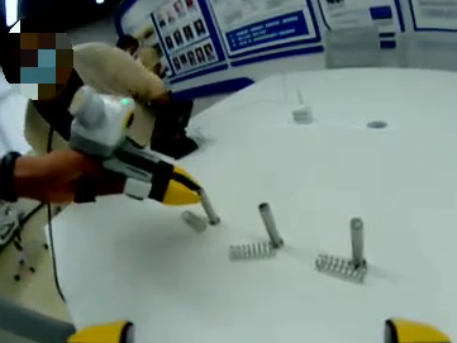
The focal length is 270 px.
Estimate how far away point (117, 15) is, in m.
3.31
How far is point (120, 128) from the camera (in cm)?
26.5
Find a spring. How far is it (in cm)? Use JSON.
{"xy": [253, 249], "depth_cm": 30.5}
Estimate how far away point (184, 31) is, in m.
2.78
